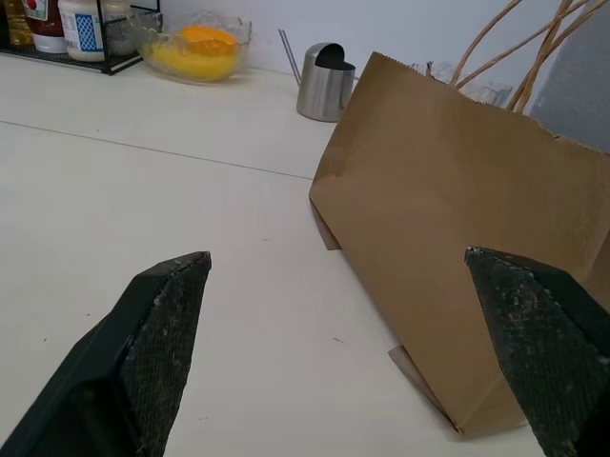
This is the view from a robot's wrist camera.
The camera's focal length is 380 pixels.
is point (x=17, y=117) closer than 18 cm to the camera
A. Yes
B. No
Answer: B
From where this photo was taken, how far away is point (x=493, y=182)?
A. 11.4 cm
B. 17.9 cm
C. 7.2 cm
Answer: B
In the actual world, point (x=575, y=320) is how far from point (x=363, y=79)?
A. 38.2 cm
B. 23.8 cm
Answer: B
